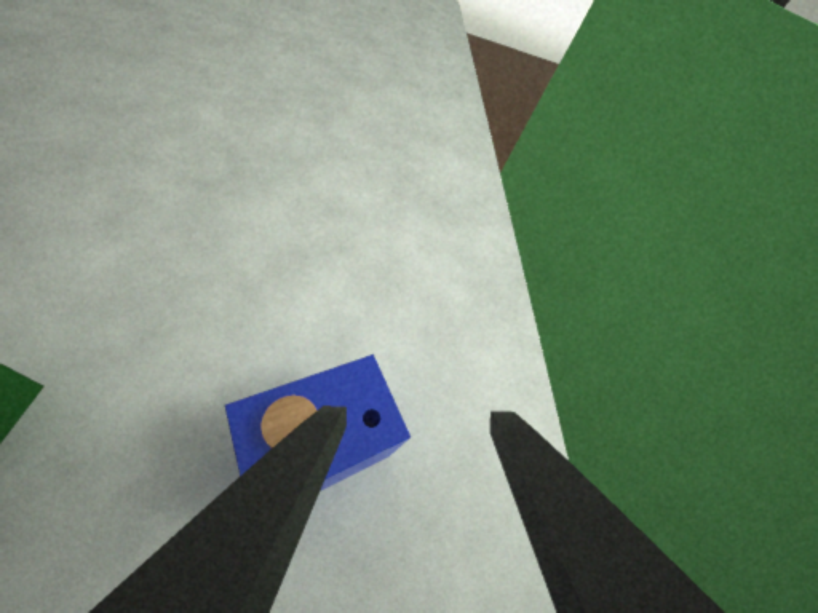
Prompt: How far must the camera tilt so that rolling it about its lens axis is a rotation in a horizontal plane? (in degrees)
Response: 37

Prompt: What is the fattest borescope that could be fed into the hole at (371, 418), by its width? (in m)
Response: 0.01

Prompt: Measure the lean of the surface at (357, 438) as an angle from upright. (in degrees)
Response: 90

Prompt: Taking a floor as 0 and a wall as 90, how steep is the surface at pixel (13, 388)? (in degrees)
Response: 90

